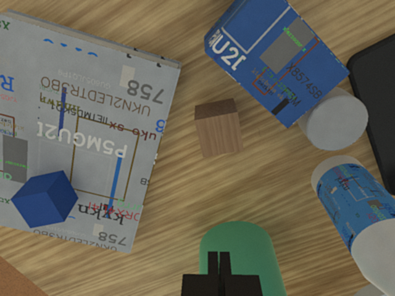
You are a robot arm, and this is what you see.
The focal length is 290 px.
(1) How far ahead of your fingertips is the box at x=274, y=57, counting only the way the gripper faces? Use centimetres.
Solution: The box at x=274, y=57: 6.0 cm.
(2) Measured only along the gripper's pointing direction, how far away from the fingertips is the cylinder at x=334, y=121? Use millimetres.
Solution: The cylinder at x=334, y=121: 105 mm.
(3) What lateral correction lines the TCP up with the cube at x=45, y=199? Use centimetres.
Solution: About 13.1 cm to the left, I think.
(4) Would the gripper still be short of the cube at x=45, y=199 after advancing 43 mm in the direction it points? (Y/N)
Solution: Y
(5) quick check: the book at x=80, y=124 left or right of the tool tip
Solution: left
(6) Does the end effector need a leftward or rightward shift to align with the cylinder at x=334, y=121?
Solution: Looks like right.
